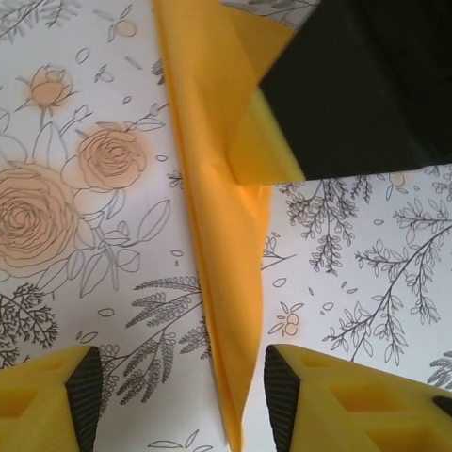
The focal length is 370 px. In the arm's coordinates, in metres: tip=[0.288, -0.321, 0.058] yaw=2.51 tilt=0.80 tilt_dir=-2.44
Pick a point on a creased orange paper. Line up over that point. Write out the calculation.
Creased orange paper: at (217, 49)
Going straight down, the gripper lands at: (156, 357)
Offset right in the picture ≈ 0.023 m
Offset up in the picture ≈ 0.128 m
Picture right, in the arm's axes = (cos(yaw), sin(yaw)) = (cos(2.51), sin(2.51)) = (-0.807, 0.590)
Picture up, in the arm's axes = (-sin(yaw), cos(yaw)) = (-0.590, -0.807)
Move = offset right × picture right + offset up × picture up = 0.023 × (-0.807, 0.590) + 0.128 × (-0.590, -0.807) = (-0.094, -0.090) m
Target = tip + move = (0.288, -0.321) + (-0.094, -0.090) = (0.194, -0.411) m
Length of the move = √((-0.094)² + (-0.090)²) = 0.130 m
Lined up before moving (within 0.02 m)? 0.130 ≥ 0.02, so no
